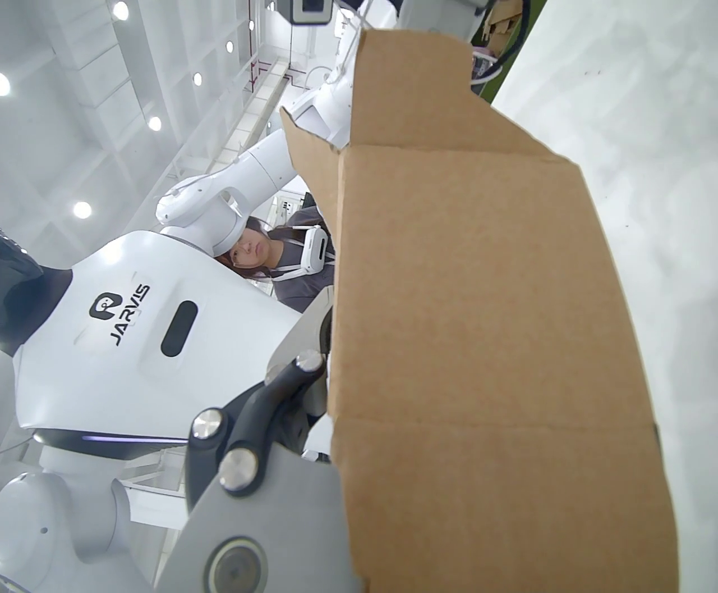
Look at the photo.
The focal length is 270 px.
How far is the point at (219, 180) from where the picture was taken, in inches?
Approx. 17.5 inches.
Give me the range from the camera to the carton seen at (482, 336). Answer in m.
Approx. 0.059 metres.
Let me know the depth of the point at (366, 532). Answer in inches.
Approx. 1.8 inches.
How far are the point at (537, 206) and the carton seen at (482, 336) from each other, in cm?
Approx. 4.2 centimetres.
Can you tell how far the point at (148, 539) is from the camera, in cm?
Approx. 393.1 centimetres.
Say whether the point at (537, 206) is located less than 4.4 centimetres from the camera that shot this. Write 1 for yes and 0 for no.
0
